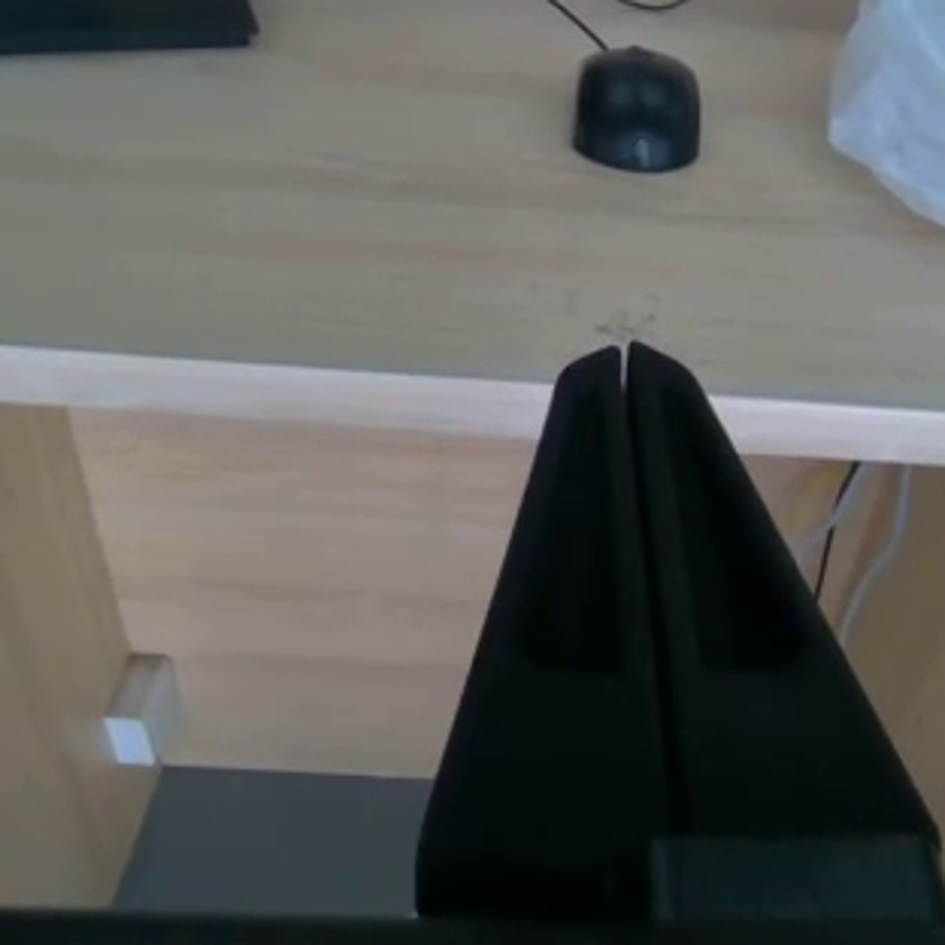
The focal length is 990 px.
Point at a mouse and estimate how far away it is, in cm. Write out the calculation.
Location: (637, 107)
Edges: (576, 109), (698, 109)
Size in pixels = 698 - 576 = 122 px
True size: about 5.1 cm
Depth = focal length * true size / size in pixels = 990 * 5.1 / 122 = 41.4 cm
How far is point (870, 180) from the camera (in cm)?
40.9
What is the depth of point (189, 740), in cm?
116.5
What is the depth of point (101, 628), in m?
0.998
